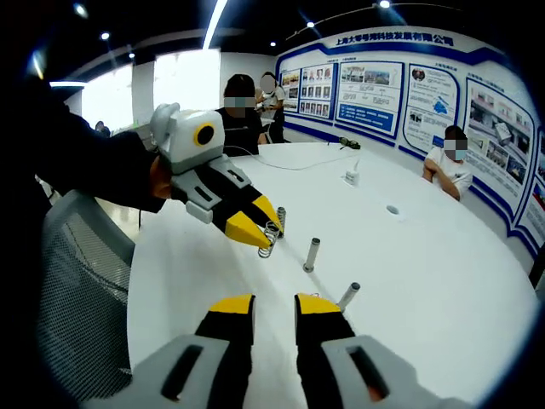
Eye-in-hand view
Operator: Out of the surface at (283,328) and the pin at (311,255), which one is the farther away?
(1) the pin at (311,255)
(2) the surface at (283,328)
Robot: 1
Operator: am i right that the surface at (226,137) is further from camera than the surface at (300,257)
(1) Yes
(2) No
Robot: 1
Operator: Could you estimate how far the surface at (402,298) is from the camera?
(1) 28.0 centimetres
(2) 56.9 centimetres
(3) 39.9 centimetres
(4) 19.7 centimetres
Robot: 4
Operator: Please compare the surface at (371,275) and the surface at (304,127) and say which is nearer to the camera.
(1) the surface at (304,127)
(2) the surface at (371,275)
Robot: 2
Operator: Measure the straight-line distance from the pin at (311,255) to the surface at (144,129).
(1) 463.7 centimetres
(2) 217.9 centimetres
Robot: 1
